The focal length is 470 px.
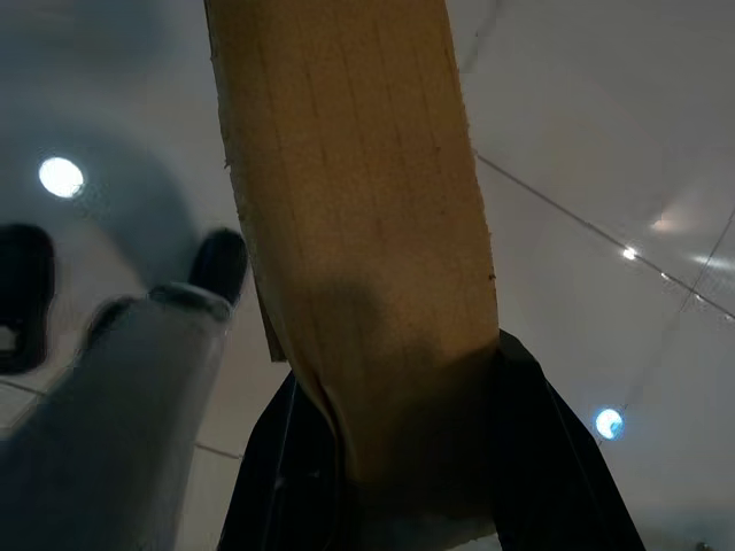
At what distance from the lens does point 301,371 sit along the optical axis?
0.074m

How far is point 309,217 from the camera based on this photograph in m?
0.075

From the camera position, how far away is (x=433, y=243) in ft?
0.265

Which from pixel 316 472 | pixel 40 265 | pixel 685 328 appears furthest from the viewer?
pixel 685 328

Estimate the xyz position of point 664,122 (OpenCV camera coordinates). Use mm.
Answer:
(529, -261, 819)

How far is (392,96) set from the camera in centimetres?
7.9

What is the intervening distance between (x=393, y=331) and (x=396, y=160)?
2.9cm

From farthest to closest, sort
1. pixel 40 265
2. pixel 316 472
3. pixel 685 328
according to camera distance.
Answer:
pixel 685 328 → pixel 40 265 → pixel 316 472

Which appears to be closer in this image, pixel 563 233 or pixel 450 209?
pixel 450 209

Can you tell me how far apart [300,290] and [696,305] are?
959 millimetres

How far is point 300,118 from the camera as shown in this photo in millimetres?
75

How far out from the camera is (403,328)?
0.259ft

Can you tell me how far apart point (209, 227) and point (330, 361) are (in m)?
0.551

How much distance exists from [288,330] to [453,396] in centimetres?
3.1

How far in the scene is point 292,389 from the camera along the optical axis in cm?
7.9

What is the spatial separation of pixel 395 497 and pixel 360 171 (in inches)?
2.20

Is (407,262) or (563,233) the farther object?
(563,233)

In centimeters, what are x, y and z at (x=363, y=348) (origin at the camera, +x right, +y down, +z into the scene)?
(-0.1, 1.3, 7.7)

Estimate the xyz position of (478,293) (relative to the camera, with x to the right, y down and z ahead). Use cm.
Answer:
(2.0, 0.4, 8.3)

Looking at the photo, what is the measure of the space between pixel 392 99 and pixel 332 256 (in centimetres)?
2.9

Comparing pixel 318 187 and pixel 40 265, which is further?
pixel 40 265

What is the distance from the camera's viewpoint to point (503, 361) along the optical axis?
8.3 cm

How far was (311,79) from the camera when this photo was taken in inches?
2.98
